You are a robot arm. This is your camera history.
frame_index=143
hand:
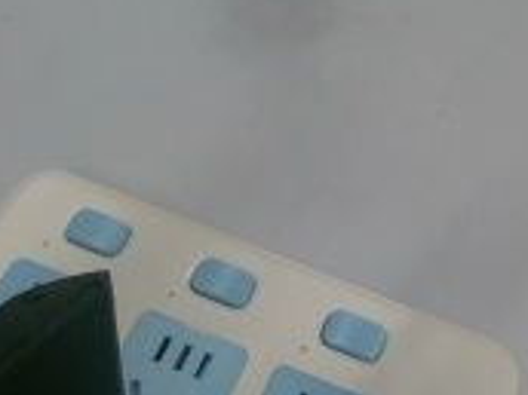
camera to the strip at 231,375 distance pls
189 mm

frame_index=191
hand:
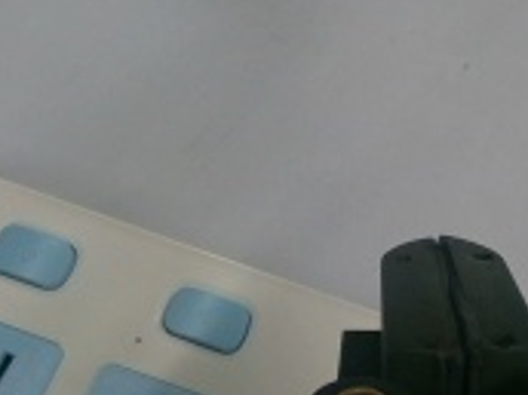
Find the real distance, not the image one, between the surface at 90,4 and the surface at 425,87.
108 mm

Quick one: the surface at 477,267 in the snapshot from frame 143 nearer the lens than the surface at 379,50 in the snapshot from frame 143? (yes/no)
yes

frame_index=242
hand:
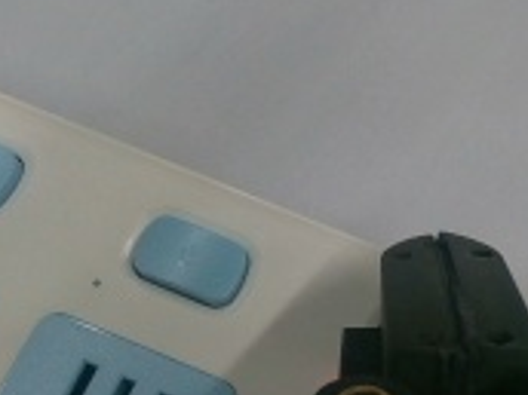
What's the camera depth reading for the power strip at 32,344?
111 mm

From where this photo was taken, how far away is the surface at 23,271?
116 mm

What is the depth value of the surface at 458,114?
157 mm

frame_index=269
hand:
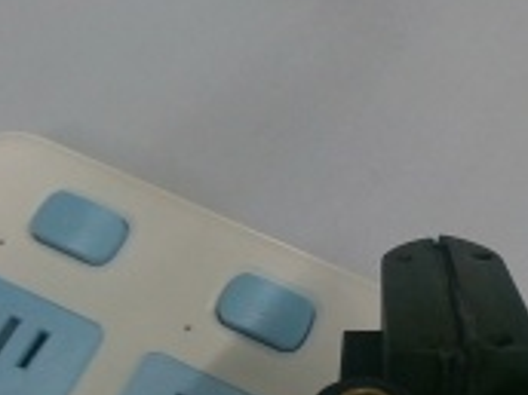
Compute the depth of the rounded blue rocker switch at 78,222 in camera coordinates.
144 mm

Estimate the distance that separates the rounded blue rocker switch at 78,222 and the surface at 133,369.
33 mm

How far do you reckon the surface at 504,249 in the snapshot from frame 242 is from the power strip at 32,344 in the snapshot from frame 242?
96 mm

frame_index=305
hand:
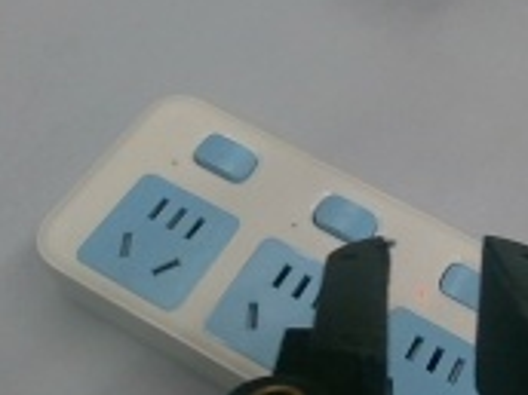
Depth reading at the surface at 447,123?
252 mm

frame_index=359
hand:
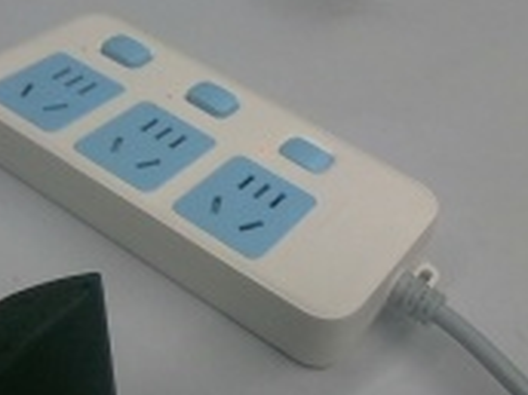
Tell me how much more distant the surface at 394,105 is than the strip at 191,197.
88 mm

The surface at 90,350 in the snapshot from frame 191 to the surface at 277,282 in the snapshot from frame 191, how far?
43 mm

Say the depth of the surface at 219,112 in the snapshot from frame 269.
192 mm

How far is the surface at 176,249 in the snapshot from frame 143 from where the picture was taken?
211 mm

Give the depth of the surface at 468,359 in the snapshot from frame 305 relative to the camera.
174 mm

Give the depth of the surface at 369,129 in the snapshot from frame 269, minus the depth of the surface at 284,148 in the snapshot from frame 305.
-29 mm

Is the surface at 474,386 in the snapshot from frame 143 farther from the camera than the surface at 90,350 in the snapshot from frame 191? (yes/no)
yes

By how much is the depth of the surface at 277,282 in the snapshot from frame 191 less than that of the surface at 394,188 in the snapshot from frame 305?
82 mm

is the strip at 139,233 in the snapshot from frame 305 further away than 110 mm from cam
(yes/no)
yes

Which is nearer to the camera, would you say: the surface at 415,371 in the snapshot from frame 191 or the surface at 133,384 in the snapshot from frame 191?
the surface at 415,371 in the snapshot from frame 191

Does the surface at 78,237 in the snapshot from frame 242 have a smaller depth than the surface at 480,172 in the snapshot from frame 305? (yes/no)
yes

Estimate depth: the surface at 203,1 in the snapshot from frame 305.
288 mm

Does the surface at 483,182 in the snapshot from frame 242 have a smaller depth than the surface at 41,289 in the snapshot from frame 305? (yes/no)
yes

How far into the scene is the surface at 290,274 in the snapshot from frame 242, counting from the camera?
114 mm

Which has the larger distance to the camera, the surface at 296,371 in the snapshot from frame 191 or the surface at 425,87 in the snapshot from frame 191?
the surface at 425,87 in the snapshot from frame 191

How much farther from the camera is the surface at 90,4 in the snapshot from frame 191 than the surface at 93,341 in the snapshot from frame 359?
142 mm

